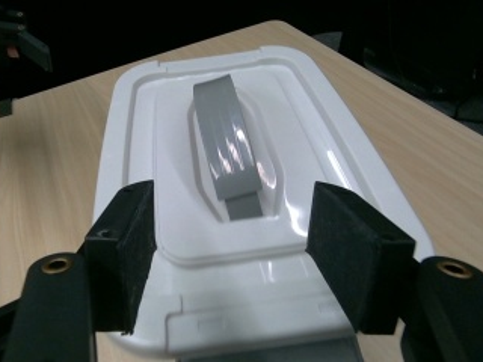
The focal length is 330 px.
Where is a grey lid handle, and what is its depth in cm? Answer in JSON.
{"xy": [219, 113], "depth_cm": 20.2}
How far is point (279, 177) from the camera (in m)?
0.196
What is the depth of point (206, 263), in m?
0.161
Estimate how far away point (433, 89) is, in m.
1.510
